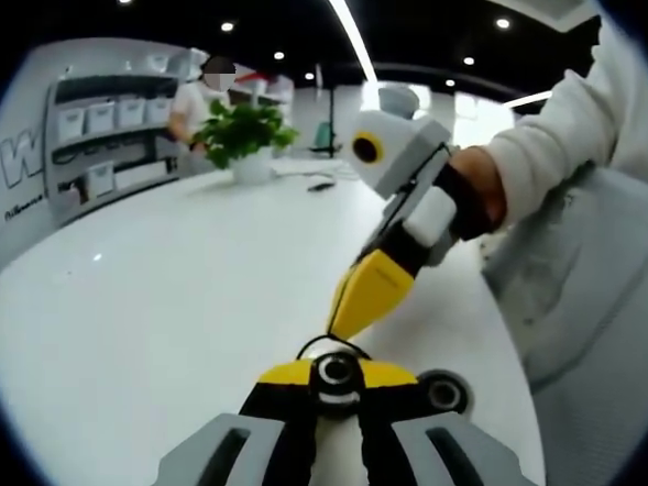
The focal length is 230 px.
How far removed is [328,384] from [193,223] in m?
0.41

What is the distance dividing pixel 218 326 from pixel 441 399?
0.553 feet

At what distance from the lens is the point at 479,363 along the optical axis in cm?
12.9

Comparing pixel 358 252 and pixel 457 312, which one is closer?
pixel 457 312

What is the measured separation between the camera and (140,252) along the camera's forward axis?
288 mm

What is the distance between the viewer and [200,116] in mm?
1177

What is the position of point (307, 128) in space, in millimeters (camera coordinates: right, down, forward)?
(-389, -2608, 4864)

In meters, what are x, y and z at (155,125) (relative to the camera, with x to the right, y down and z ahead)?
(-1.560, -1.096, 1.551)

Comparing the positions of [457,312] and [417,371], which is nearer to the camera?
[417,371]

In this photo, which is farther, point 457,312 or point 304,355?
point 457,312

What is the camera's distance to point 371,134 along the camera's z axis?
0.16m

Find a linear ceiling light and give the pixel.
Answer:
(349,33)

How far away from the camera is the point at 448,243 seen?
6.21 inches

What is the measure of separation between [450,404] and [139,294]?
0.964ft

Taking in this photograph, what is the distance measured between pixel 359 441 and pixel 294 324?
104 millimetres

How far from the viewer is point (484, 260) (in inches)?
10.93

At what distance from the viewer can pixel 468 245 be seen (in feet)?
1.05

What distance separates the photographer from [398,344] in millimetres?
156
